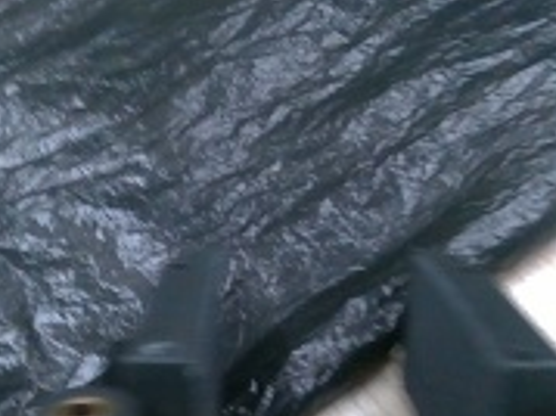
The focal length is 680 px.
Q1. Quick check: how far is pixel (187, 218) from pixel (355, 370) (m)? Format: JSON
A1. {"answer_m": 0.046}

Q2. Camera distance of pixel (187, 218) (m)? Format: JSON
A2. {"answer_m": 0.127}

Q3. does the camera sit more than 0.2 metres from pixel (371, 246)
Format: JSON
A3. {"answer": false}

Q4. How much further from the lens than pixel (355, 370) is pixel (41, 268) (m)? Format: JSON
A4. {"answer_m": 0.024}

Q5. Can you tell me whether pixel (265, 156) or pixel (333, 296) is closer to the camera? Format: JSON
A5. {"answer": "pixel (333, 296)"}

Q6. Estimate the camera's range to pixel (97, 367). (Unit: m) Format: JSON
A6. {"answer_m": 0.092}

